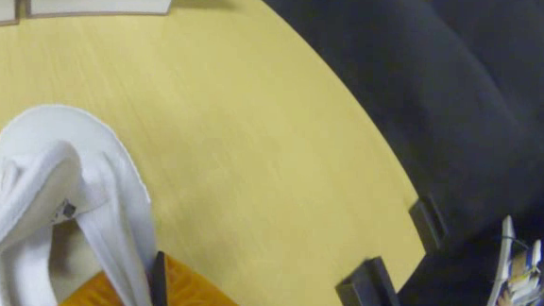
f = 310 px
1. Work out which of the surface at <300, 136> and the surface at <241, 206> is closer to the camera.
the surface at <241, 206>
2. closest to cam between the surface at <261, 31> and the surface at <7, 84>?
the surface at <7, 84>
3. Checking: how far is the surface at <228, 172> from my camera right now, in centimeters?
24.9 cm
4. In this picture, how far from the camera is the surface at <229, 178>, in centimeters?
24.7 cm
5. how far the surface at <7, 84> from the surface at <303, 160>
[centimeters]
28.0 cm
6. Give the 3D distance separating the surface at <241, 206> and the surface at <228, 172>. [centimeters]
3.4 cm
